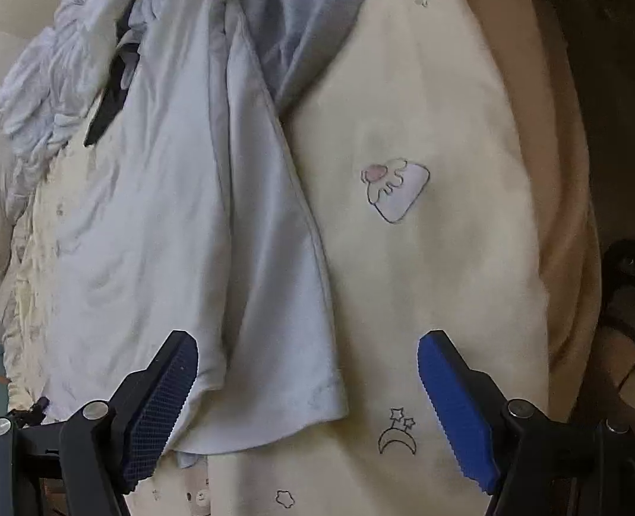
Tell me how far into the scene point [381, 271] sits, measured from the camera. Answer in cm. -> 16.0
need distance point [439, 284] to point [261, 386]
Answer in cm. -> 10.2
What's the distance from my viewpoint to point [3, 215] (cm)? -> 117.4
